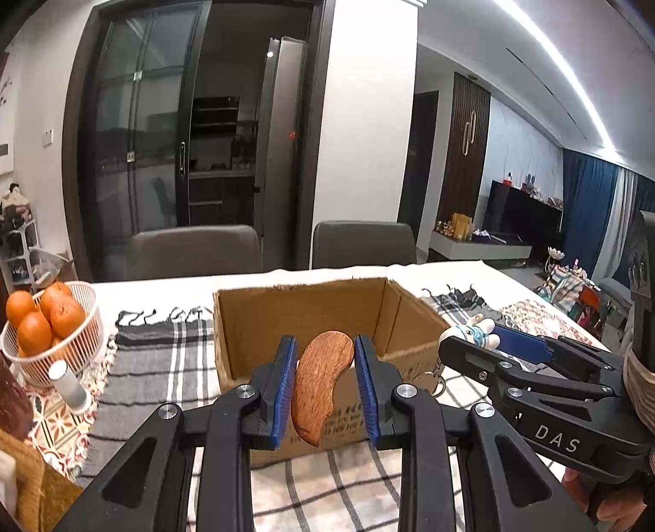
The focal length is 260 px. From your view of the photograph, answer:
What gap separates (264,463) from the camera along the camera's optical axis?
0.744 feet

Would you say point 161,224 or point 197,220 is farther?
point 197,220

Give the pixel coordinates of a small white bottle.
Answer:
(68, 387)

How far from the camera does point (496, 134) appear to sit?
8.380 ft

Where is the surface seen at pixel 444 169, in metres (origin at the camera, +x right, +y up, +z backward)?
(1.305, 1.085, -2.578)

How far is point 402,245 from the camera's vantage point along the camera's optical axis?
86.3 centimetres

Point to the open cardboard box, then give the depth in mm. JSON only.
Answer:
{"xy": [259, 323], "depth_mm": 313}

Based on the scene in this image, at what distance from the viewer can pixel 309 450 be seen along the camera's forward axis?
235mm

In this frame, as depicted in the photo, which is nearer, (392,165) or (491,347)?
(491,347)

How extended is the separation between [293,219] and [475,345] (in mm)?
1604

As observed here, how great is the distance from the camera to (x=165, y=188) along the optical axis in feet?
4.10

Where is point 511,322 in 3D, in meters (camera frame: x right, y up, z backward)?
(0.472, -0.139, -0.540)

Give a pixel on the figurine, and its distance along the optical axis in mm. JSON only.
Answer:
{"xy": [476, 327], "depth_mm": 150}

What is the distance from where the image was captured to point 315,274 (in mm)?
693

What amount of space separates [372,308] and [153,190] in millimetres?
1454

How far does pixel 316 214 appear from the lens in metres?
1.52

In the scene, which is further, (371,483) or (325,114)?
(325,114)

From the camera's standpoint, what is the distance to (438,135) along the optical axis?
259.7 centimetres

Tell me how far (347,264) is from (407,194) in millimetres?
2855

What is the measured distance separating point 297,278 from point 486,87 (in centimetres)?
335.9
